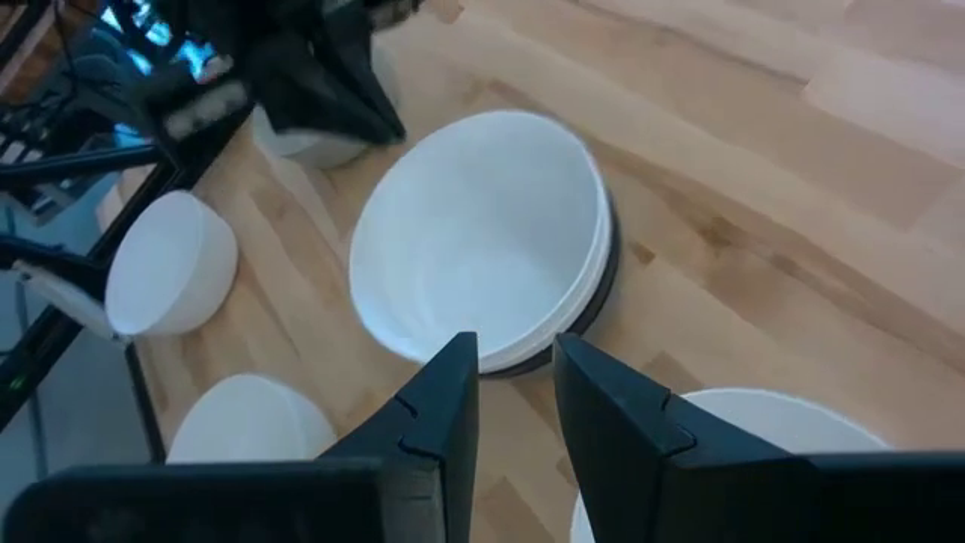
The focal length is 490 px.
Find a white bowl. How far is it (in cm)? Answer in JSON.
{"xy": [175, 258], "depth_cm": 55.4}
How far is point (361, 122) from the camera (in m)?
0.260
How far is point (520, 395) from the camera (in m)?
0.341
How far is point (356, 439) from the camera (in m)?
0.061
